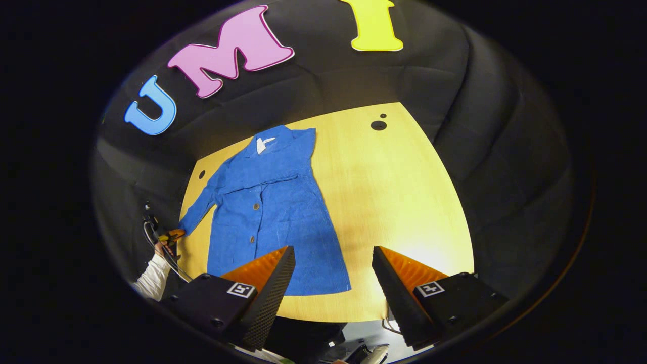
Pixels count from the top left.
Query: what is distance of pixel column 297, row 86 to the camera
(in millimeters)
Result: 445 mm
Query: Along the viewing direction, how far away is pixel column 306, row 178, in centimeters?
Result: 46.1 cm
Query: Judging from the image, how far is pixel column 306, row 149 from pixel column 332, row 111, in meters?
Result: 0.222 m
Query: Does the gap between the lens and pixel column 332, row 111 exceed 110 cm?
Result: no
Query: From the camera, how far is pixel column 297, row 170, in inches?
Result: 19.1 in
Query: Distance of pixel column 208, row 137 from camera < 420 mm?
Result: no
